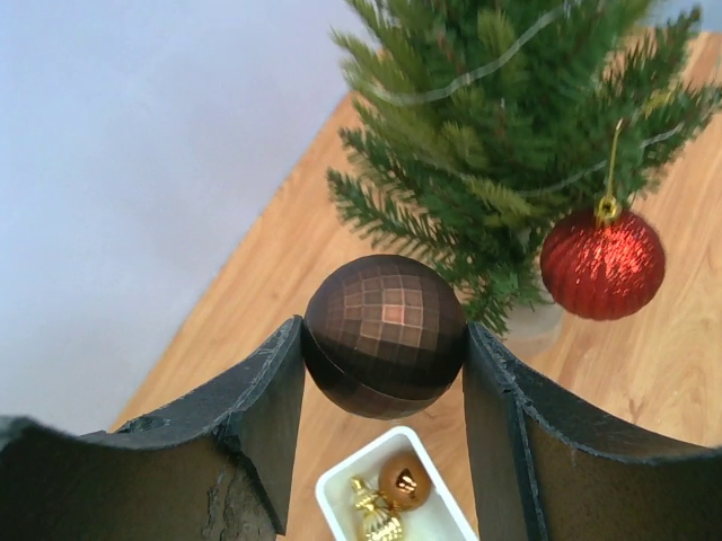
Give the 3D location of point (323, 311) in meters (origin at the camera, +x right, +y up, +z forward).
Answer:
(-0.010, -0.011, 0.131)

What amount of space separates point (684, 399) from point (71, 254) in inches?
23.04

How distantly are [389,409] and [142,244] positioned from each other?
0.489 m

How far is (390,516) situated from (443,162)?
31.8 centimetres

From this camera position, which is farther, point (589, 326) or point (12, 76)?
point (589, 326)

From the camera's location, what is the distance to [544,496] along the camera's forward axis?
68mm

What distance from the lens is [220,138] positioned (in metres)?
0.585

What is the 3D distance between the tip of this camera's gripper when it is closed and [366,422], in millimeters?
369

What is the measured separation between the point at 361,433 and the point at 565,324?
232mm

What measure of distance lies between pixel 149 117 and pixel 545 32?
434 millimetres

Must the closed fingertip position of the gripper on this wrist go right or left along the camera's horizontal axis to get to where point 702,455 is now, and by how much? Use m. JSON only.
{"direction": "right", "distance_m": 0.021}

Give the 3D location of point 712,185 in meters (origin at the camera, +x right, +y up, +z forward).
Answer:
(0.377, 0.091, 0.497)

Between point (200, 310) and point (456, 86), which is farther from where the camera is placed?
point (200, 310)

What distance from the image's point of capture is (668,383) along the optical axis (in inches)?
16.57

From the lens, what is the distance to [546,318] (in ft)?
1.448

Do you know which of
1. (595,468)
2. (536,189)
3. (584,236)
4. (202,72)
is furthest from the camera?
(202,72)

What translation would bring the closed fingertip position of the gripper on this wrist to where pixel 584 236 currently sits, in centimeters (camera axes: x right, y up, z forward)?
(9.5, 3.5, 6.8)

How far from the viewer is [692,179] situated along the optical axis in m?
0.508

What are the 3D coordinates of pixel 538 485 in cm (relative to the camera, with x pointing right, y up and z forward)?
(2.7, -3.2, 7.1)

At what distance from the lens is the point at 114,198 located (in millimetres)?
504

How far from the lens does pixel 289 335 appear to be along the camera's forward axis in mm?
127

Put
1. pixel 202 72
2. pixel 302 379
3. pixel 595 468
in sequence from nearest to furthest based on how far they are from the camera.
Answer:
pixel 595 468 → pixel 302 379 → pixel 202 72

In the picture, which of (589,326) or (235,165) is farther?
(235,165)

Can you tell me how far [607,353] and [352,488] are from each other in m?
0.269

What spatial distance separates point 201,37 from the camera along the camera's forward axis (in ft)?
1.722

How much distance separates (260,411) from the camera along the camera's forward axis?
8.6 centimetres

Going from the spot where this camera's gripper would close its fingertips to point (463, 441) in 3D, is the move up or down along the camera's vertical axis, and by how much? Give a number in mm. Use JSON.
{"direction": "down", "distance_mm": 143}
